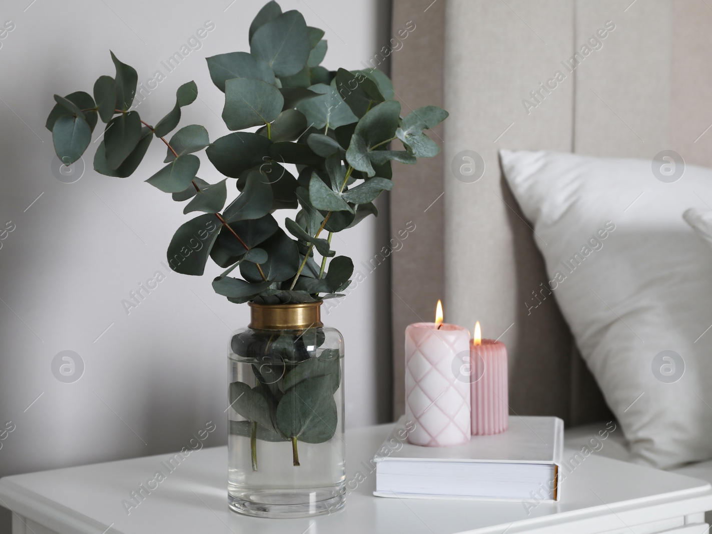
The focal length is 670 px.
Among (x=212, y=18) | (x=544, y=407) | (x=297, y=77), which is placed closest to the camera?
(x=297, y=77)

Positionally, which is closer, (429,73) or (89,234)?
(89,234)

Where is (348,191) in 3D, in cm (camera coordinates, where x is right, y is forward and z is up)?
(-1, 66, 7)

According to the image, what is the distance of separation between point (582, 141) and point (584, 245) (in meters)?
0.27

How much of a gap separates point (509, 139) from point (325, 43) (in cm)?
42

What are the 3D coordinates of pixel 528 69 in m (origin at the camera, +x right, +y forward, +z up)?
(0.31, 1.20, 0.35)

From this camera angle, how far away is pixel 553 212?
114 centimetres

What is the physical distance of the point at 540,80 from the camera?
121cm

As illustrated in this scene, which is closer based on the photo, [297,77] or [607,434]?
[297,77]

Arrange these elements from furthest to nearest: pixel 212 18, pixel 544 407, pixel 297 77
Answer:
pixel 544 407 → pixel 212 18 → pixel 297 77

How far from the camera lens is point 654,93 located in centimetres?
138

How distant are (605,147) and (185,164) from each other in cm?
91

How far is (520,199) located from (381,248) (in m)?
0.26

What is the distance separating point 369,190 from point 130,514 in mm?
405

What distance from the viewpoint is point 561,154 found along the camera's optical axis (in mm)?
1190

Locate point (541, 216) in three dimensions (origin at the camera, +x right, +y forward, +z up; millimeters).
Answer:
(318, 1149, 86)

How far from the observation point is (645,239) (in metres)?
1.08

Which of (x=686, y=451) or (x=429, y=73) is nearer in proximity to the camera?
(x=686, y=451)

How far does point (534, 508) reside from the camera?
700mm

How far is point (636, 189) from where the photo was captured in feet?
3.68

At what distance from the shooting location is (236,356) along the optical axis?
2.25 feet

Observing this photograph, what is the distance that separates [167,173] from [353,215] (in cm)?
19

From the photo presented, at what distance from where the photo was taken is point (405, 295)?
1.22 metres
